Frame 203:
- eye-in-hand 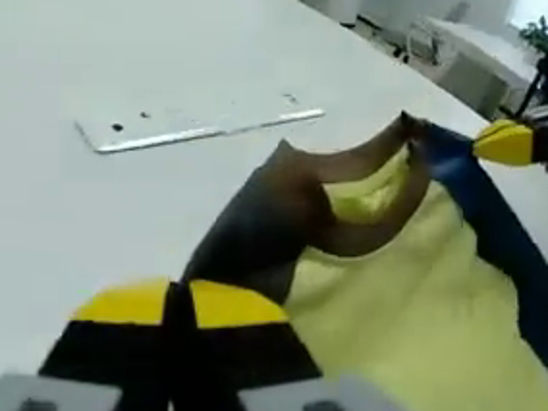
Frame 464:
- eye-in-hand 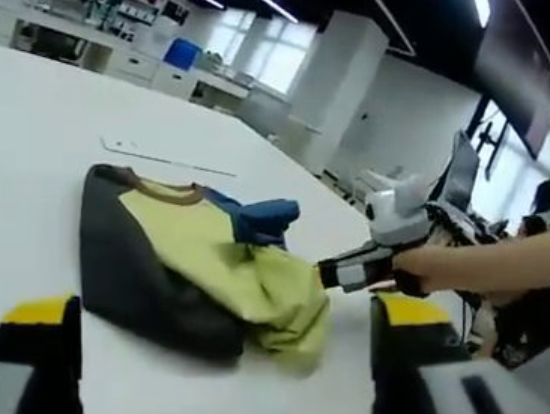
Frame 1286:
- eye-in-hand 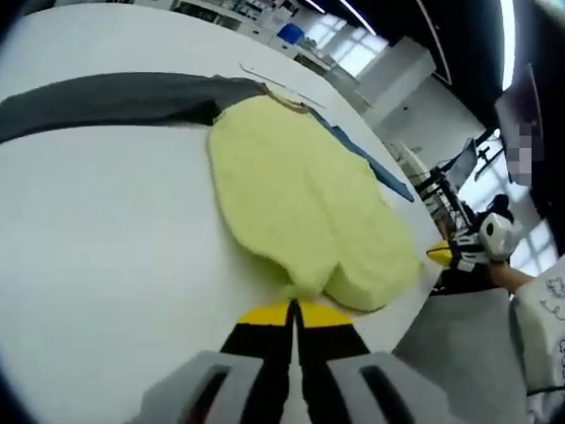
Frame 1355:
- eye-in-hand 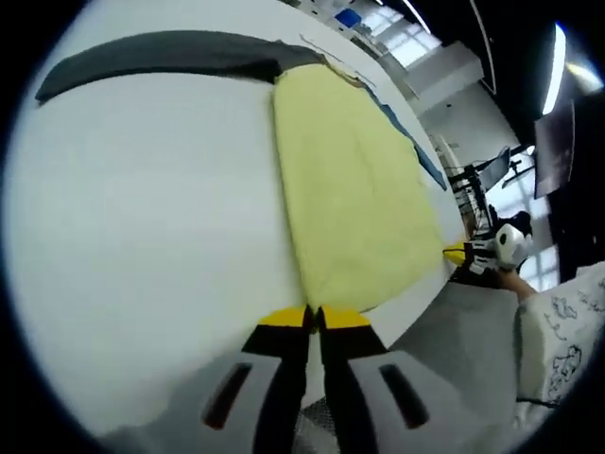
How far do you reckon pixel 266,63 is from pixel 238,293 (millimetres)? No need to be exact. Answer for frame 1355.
231 mm
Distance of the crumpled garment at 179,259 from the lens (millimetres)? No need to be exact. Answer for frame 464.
275 mm
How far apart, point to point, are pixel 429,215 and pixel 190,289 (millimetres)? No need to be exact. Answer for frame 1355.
402 mm
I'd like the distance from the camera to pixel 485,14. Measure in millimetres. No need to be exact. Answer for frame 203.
4021 mm
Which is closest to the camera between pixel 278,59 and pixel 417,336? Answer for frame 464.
pixel 417,336
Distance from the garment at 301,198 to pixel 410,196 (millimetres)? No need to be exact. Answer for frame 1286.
554 mm
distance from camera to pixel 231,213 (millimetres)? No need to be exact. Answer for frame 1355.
119 mm
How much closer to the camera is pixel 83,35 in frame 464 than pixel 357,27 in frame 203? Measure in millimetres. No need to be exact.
2699 mm
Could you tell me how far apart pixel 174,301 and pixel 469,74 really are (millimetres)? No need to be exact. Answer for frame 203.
2676 mm
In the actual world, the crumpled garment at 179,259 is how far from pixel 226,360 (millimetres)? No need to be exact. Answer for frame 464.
100 mm
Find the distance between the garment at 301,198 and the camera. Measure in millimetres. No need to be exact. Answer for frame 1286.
235 mm
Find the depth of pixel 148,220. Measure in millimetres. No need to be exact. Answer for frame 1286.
129 mm
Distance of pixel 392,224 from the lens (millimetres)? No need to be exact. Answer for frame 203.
228 mm
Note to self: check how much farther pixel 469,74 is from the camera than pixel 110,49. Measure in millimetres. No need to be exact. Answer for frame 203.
1890 mm
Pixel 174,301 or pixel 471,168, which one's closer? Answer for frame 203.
pixel 174,301
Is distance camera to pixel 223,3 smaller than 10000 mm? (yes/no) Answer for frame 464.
yes
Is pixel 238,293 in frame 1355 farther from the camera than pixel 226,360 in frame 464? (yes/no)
no
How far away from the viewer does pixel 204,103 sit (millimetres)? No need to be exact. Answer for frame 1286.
213 mm
